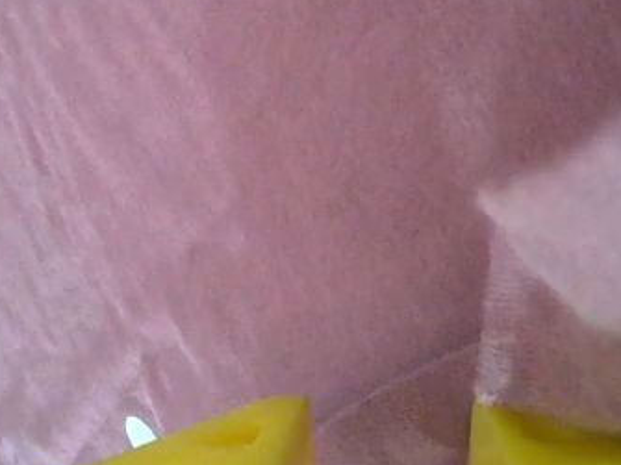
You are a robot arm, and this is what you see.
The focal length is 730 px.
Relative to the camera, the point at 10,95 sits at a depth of 18 centimeters.
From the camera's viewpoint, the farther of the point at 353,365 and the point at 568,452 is the point at 353,365.
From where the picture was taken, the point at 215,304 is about 14 centimeters away.
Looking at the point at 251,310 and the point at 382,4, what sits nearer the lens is the point at 382,4.
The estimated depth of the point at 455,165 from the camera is 9 centimeters.
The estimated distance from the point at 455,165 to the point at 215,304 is 7 centimeters.
